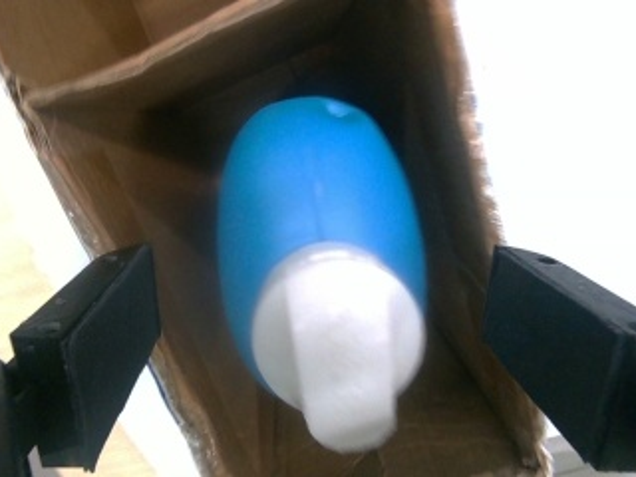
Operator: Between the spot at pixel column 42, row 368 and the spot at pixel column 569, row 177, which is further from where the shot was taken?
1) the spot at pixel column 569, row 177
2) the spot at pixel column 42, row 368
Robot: 1)
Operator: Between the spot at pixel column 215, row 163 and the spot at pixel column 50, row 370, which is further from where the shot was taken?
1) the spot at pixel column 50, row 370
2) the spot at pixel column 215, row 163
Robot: 2)
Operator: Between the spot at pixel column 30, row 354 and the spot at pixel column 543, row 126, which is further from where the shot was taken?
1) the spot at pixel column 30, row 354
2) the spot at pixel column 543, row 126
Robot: 2)
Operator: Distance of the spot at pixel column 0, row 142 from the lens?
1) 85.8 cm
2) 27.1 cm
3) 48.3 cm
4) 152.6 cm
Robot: 2)
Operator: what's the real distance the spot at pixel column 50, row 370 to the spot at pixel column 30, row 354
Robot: 0.4 cm
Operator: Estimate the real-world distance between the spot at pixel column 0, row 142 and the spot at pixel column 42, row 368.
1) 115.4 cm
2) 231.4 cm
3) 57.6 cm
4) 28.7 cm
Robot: 4)
